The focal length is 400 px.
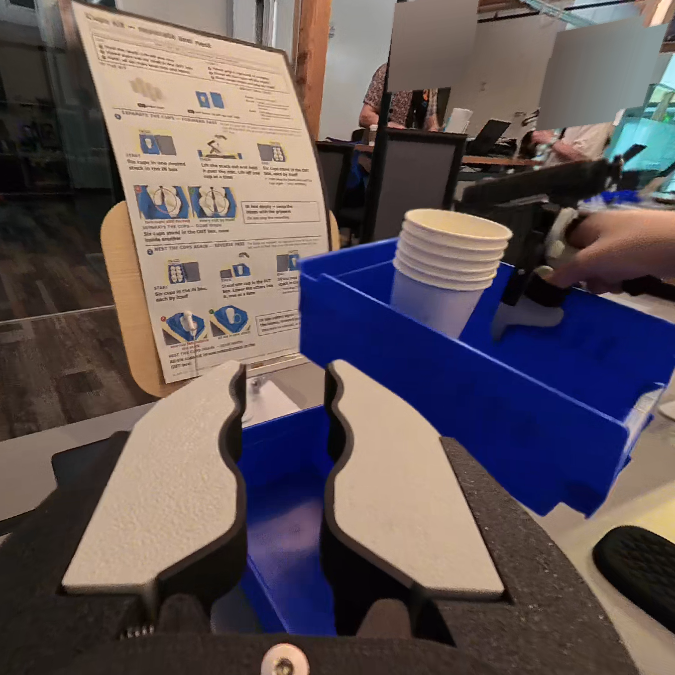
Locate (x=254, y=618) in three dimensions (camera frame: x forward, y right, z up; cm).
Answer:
(36.5, -8.7, -28.9)

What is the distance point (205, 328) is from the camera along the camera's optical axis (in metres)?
0.51

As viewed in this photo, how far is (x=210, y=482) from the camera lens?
7.5cm

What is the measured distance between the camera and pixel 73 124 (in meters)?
4.73

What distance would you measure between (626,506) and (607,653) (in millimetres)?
721

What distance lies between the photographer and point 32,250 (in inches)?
138.24

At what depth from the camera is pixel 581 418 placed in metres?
0.26

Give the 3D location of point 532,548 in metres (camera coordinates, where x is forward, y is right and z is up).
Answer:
(0.070, 0.033, -0.038)

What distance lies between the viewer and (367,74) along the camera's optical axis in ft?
17.66

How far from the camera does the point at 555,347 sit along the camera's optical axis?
455 mm

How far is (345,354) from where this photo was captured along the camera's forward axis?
38.2 centimetres

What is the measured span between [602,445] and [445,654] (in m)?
0.25

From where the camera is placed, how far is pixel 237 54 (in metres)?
0.59

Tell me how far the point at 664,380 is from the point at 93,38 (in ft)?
2.23

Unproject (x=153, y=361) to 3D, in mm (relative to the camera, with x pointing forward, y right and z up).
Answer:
(467, -230, -33)

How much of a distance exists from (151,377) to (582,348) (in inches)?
18.71

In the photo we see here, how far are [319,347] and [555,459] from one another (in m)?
0.22
